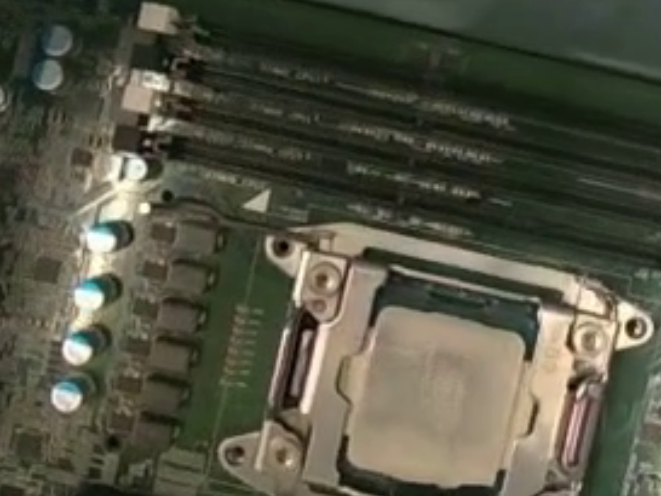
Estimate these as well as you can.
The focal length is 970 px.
(1) how far away is pixel (359, 13) from the camera in this shot
Answer in inches.
Solution: 9.2
(2) Point to any cpu cover.
Solution: (444, 269)
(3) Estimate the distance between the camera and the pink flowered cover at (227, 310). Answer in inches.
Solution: No pink flowered cover in this image
(4) Checking: how far is pixel (446, 231) from my camera right now (inches)?
Solution: 9.8
